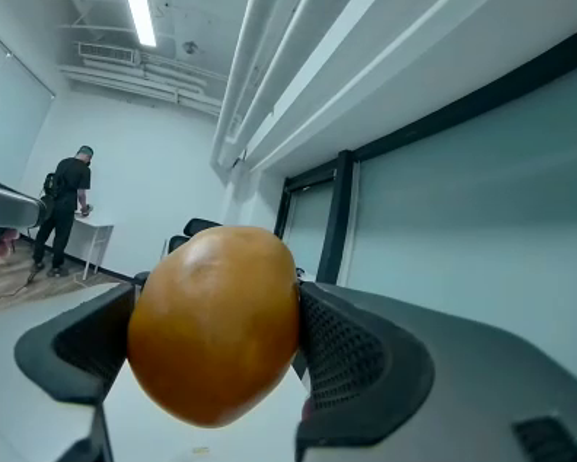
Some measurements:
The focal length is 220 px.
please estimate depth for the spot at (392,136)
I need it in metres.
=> Roughly 1.047 m.
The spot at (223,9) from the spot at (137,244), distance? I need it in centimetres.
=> It comes to 318.6 cm.
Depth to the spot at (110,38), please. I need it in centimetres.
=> Maybe 165.0 cm.
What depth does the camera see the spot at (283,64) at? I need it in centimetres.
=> Somewhere near 89.2 cm.
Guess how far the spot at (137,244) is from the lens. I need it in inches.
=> About 103.9 in.
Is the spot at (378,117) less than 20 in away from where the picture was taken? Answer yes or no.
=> no
